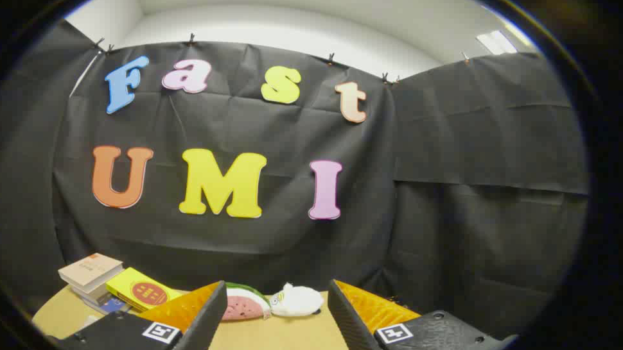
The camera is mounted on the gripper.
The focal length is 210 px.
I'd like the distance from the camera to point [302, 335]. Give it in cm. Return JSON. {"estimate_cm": 45.5}
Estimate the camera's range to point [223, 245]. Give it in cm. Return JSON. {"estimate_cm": 77.9}
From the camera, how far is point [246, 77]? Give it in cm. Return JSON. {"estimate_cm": 90.3}
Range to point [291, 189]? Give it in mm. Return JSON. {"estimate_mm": 930}
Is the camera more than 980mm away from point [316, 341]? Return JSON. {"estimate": false}
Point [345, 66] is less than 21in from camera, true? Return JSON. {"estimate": false}
